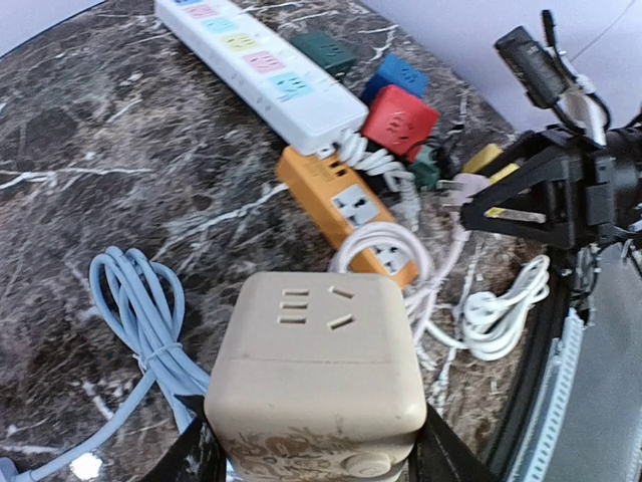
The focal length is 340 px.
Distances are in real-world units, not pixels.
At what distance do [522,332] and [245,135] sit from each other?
1.266ft

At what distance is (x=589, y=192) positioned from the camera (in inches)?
6.45

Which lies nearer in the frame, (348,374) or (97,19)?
(348,374)

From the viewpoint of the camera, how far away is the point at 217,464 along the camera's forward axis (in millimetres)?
85

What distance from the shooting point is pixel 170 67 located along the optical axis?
0.323m

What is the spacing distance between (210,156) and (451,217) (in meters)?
0.271

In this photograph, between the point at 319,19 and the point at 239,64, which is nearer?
the point at 239,64

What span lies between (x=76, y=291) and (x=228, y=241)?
0.130 metres

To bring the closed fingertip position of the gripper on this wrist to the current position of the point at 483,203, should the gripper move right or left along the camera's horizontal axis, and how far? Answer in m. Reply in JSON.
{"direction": "right", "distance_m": 0.106}

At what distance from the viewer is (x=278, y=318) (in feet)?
0.315

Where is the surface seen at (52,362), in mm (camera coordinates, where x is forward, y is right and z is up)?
(191, -189, -87)

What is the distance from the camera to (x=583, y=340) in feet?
1.293

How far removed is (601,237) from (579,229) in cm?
2.0

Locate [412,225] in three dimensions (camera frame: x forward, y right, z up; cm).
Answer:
(31.9, 9.6, 1.6)

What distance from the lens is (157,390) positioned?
214 millimetres

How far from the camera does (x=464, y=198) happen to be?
24.9 cm

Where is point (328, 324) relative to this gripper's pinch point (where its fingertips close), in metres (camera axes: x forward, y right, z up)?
(0.001, 0.002, 0.031)

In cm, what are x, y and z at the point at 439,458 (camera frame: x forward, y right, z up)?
(6.7, 3.0, -5.2)

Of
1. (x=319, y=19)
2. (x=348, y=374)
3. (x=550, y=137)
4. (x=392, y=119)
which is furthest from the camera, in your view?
(x=319, y=19)

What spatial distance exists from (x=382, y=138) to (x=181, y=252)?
21.3cm

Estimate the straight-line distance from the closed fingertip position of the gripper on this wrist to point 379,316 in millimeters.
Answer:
37

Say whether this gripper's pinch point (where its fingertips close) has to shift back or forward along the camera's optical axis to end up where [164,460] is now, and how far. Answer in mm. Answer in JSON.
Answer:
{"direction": "back", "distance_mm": 25}

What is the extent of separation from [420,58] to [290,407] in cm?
58.7

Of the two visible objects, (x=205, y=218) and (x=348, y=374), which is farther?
(x=205, y=218)

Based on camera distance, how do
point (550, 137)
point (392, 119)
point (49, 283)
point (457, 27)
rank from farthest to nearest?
point (457, 27)
point (392, 119)
point (49, 283)
point (550, 137)

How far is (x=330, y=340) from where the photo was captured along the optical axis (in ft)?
0.289

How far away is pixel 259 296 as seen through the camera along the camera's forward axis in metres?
0.105
